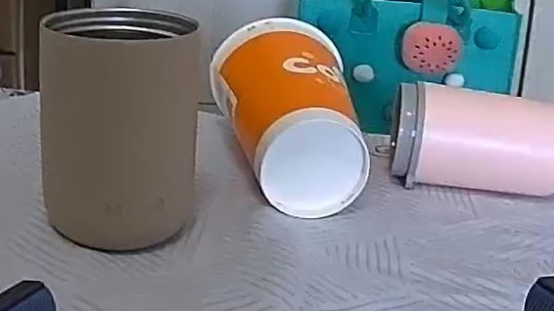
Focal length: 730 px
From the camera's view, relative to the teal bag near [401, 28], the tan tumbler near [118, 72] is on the left.
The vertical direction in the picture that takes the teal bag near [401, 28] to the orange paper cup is down.
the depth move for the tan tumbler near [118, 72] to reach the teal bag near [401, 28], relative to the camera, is farther
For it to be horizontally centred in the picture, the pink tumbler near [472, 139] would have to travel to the left.
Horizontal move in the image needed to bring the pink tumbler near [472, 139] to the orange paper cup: left.
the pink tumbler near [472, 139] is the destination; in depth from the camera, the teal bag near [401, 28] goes closer
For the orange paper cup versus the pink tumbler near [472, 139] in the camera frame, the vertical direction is up.
